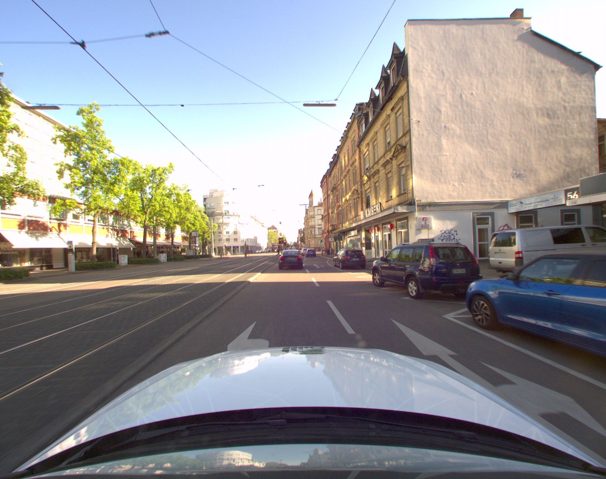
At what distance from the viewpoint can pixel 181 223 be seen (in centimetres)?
4934

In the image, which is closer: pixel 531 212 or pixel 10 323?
pixel 10 323

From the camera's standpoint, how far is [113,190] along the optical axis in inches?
1143

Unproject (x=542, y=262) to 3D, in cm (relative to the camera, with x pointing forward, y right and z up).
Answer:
(407, 367, -36)

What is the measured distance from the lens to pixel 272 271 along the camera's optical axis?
1769 cm

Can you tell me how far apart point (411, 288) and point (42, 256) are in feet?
137

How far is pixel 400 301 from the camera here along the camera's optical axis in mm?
7462

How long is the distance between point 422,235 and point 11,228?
114ft

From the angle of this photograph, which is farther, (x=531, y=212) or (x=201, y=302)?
(x=531, y=212)

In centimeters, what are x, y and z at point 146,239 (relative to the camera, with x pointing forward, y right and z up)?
(3800, -2284, 1)

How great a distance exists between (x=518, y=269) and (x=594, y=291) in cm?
119

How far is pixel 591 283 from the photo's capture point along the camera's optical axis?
11.4ft

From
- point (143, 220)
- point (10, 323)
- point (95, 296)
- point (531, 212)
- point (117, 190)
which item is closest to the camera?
point (10, 323)

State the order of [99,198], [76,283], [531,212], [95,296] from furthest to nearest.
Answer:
[99,198] > [531,212] > [76,283] > [95,296]

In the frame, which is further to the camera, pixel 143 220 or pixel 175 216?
pixel 175 216

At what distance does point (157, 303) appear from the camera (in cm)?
751

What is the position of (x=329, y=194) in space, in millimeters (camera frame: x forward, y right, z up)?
(53815, 5462, 9036)

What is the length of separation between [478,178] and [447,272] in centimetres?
1317

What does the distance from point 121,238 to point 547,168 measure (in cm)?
4859

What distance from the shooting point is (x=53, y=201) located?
28.1 m

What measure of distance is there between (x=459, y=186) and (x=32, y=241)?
1460 inches

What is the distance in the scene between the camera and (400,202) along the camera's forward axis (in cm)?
1918

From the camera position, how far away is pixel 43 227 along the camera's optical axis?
26741 millimetres
